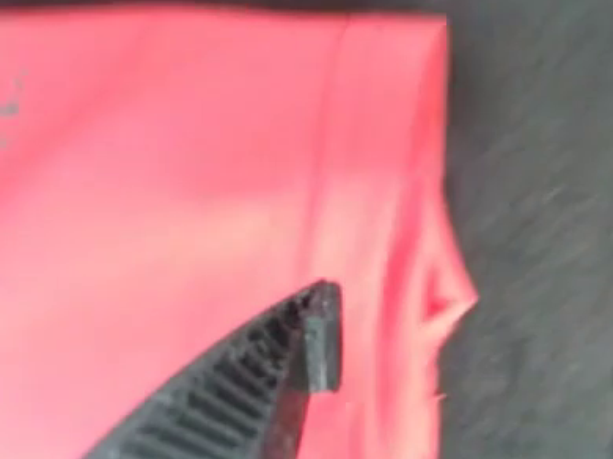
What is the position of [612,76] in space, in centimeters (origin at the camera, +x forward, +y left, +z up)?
(16.4, -7.4, 3.7)

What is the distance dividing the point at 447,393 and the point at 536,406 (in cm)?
2.3

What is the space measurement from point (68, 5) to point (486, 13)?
10.4 cm

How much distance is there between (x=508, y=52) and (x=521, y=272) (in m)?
0.055

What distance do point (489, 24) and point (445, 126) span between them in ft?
0.088

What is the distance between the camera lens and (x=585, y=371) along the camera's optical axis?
0.578 ft

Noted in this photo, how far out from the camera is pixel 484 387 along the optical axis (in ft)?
0.595

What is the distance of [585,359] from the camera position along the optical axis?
176 millimetres

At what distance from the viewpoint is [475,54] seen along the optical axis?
169mm

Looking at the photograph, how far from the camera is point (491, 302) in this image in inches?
7.00

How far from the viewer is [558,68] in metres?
0.166

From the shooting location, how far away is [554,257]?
17.3 cm

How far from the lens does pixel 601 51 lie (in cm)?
16.4

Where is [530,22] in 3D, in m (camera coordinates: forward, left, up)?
(0.166, -0.054, 0.050)

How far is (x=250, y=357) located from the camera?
11.0cm

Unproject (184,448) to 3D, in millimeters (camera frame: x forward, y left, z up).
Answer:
(93, 15, -28)
